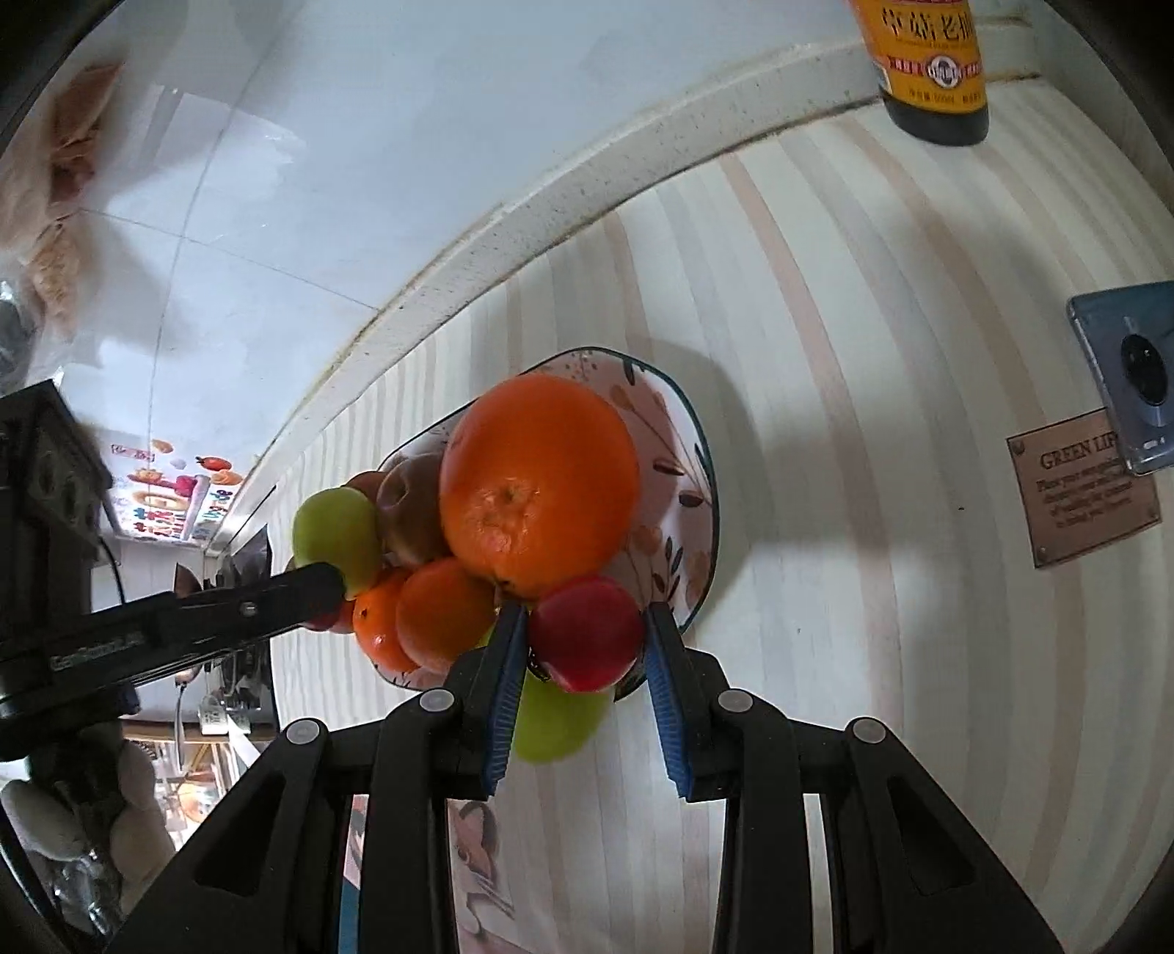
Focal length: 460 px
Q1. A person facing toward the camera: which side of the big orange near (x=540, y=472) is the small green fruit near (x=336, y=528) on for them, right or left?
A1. right

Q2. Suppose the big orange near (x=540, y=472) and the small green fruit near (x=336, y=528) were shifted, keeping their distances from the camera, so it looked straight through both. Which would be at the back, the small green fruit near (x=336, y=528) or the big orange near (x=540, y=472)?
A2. the small green fruit

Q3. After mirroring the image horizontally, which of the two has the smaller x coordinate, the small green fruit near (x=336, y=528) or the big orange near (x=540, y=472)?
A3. the big orange

